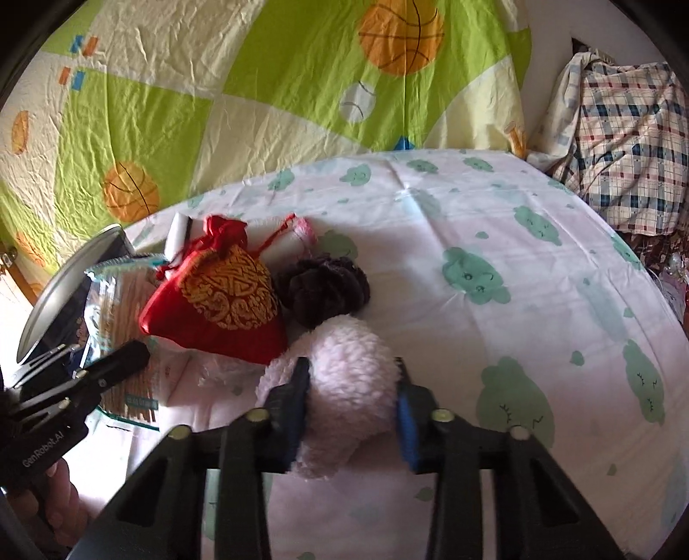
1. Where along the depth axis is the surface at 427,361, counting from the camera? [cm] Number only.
14.1
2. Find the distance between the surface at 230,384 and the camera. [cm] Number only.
14.9
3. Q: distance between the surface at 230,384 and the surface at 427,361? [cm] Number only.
12.0
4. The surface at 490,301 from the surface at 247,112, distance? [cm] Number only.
42.4
